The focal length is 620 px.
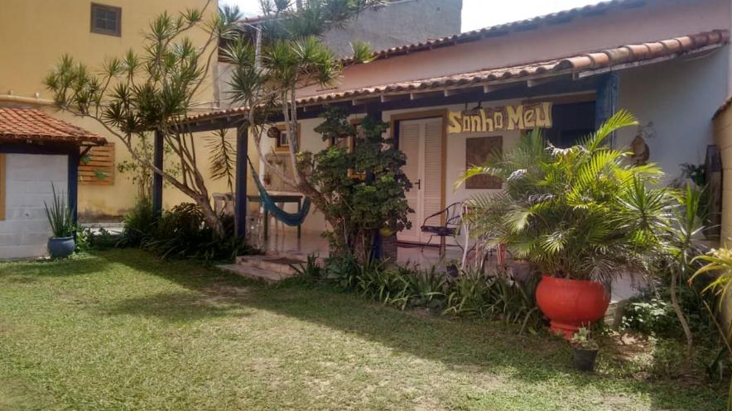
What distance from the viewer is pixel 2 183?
10.6m

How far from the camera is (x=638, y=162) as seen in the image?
24.3ft

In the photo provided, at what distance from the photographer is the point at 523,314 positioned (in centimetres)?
606

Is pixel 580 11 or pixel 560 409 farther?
pixel 580 11

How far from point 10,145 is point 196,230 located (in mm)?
3353

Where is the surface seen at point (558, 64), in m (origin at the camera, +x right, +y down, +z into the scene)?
(1.74, -1.28, 5.60)

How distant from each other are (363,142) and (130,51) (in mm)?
5053

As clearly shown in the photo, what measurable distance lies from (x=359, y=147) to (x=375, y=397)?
4384 millimetres

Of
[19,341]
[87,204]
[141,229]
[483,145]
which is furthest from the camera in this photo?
[87,204]

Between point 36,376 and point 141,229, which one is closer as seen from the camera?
point 36,376

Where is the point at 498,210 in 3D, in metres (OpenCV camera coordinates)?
(1.23, 0.05, 5.77)

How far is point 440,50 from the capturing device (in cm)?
1060

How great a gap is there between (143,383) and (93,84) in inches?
299

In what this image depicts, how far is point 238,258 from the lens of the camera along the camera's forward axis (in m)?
10.1

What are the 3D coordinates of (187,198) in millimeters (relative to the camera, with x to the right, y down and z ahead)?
(-5129, -191, 18037)

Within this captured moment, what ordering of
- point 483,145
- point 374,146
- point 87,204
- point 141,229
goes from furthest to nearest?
1. point 87,204
2. point 141,229
3. point 483,145
4. point 374,146

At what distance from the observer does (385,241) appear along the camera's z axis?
341 inches

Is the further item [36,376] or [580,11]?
[580,11]

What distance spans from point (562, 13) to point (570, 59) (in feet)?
10.4

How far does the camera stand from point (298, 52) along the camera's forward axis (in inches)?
309

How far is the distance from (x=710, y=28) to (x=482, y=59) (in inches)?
134

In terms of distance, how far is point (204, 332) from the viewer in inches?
236

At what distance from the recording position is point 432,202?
10652mm
